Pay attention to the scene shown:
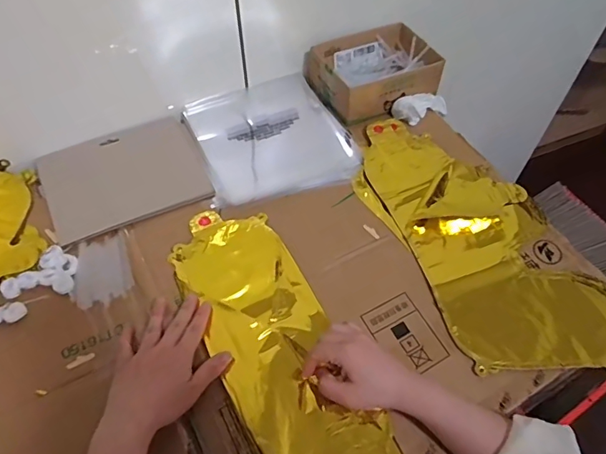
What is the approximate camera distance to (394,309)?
0.540 m

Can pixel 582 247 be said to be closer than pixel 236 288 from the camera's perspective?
No

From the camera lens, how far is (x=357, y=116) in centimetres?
71.9

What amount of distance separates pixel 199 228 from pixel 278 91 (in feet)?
0.939

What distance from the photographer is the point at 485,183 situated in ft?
2.156

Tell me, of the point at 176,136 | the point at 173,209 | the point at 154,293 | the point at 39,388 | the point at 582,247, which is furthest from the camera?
the point at 582,247

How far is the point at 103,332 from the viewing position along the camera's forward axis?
52.3 centimetres

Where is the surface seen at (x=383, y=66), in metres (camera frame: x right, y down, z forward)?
(0.141, -0.280, 0.784)

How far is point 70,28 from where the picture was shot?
23.96 inches

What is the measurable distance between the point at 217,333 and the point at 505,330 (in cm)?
33.4

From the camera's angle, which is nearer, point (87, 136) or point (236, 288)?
point (236, 288)

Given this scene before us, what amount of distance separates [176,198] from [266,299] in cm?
20.8

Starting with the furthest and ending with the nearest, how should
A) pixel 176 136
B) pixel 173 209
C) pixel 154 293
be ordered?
pixel 176 136, pixel 173 209, pixel 154 293

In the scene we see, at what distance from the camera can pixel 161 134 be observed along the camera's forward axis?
707mm

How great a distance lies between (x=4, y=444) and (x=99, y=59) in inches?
18.62

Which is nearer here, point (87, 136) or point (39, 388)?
point (39, 388)

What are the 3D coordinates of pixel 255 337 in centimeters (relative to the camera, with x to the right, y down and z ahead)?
(-5.2, 12.3, 51.0)

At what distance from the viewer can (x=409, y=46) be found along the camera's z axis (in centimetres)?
79.0

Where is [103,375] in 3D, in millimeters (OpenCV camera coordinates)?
(-209, 158, 502)

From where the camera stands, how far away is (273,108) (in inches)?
29.59

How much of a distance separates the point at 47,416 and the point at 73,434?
0.034 m

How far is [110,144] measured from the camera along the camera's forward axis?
27.35 inches

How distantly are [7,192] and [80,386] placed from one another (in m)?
0.299
